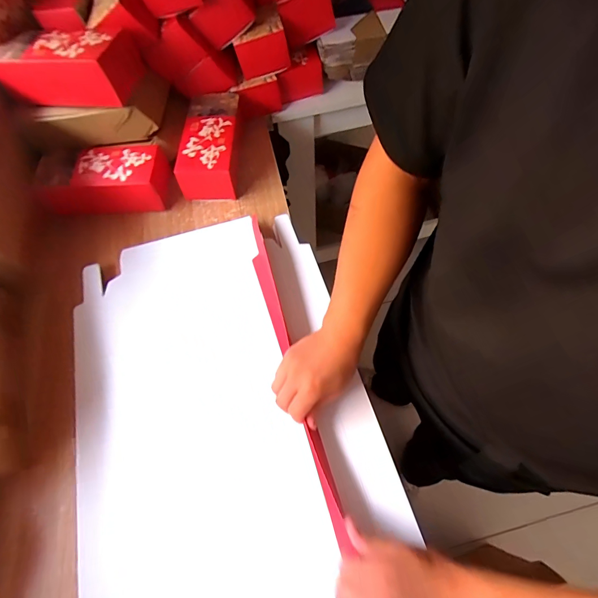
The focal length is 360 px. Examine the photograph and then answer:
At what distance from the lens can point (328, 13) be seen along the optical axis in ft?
2.18

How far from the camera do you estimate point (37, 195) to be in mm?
539

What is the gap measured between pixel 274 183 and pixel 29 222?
38.8cm

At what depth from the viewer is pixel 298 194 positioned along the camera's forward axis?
3.191 feet

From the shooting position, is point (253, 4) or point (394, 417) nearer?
point (253, 4)

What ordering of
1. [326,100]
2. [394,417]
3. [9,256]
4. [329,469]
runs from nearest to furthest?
[329,469] < [9,256] < [326,100] < [394,417]

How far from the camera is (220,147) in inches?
23.05

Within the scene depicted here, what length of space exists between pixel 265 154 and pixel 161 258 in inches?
11.35

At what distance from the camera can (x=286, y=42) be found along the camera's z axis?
633mm

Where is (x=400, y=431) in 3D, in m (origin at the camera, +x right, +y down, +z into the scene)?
(0.374, 0.489, 1.311)

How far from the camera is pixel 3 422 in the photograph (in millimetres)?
422

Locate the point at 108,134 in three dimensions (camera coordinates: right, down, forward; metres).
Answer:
(-0.306, -0.264, 0.571)

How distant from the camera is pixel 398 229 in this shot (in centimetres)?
36.3

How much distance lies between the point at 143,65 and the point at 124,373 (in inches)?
18.59

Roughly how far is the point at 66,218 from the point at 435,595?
26.70 inches

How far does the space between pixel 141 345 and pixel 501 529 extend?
1171 mm

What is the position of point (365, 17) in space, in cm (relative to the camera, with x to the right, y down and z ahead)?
(12.8, -54.4, 68.7)

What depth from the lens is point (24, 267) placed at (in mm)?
502

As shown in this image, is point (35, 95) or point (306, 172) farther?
point (306, 172)

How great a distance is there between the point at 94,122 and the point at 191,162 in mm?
152

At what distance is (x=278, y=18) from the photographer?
601 mm

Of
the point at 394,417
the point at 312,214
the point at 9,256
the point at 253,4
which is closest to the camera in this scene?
the point at 9,256

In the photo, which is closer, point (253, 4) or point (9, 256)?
point (9, 256)
